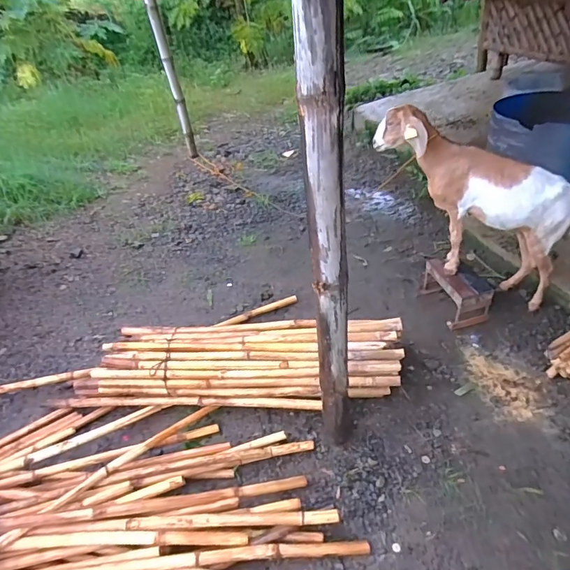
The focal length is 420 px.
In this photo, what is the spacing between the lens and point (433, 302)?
200.5 centimetres

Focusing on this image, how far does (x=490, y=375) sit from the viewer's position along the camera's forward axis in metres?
1.692

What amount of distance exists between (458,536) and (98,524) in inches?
41.46

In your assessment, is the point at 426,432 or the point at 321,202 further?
the point at 426,432

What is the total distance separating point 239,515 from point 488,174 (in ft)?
4.781

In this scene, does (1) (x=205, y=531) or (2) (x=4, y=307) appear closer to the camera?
(1) (x=205, y=531)

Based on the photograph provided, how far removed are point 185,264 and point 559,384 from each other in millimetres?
1901

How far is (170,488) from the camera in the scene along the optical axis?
1294mm

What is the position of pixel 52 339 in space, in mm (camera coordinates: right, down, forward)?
(-1126, 262, 2057)

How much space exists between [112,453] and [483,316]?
1.651 meters

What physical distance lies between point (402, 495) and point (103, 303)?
172.3 centimetres

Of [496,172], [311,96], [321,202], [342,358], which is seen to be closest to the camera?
[311,96]

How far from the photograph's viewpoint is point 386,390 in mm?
1557

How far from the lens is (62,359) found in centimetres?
195.8

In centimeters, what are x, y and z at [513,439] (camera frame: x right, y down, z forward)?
(78.3, 53.1, 145.6)

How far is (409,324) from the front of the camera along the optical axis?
1902 millimetres

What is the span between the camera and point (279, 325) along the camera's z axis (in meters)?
1.628

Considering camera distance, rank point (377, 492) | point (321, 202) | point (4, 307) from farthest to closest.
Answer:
point (4, 307), point (377, 492), point (321, 202)

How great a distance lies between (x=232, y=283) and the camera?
90.47 inches

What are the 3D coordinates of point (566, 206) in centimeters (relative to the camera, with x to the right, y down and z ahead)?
(106.0, -29.6, 159.6)

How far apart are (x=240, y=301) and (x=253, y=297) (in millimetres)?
69

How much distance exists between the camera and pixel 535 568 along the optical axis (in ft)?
3.773

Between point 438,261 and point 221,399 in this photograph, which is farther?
point 438,261
